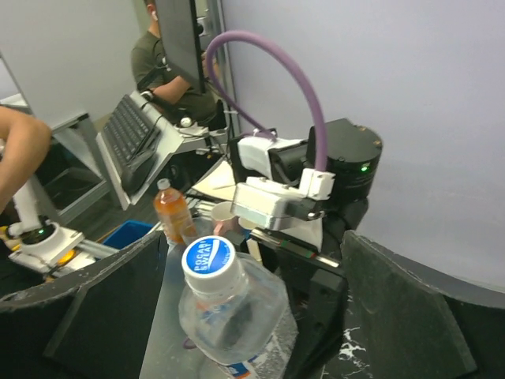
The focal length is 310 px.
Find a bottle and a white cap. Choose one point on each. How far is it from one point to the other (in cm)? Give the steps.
Bottle: at (235, 315), depth ≈ 17.6 cm
White cap: at (211, 264), depth ≈ 16.3 cm
Offset across the image ≈ 3.4 cm
Depth offset = 17.6 − 16.3 = 1.3 cm
Straight-line distance = √(offset across the image² + depth offset²) = √(3.4² + 1.3²) = 3.6 cm
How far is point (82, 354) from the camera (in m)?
0.076
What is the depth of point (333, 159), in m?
0.253
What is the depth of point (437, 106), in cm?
60.5
